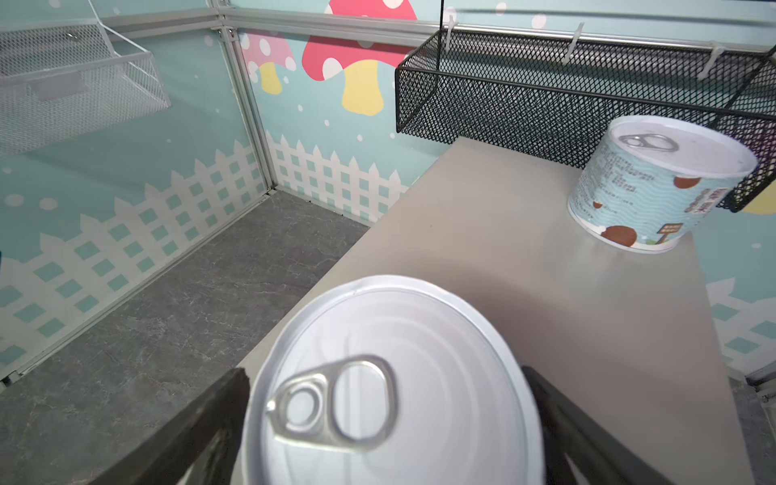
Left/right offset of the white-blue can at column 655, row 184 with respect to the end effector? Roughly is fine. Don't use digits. right by seventeen centimetres
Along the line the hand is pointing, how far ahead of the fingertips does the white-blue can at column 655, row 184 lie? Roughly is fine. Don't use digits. ten centimetres
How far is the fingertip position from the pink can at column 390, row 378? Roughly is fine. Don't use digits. two centimetres
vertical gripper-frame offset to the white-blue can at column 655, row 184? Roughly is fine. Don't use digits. up by four centimetres
